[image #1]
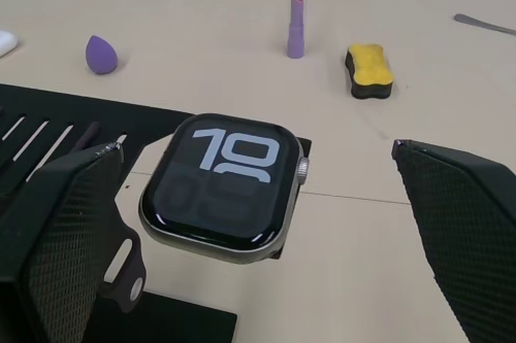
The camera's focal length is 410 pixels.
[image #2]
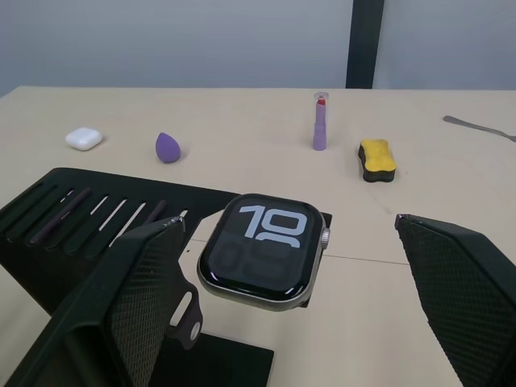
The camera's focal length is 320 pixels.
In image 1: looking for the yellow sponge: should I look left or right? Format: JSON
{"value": "right"}
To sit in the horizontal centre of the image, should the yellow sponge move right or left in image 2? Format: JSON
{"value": "left"}
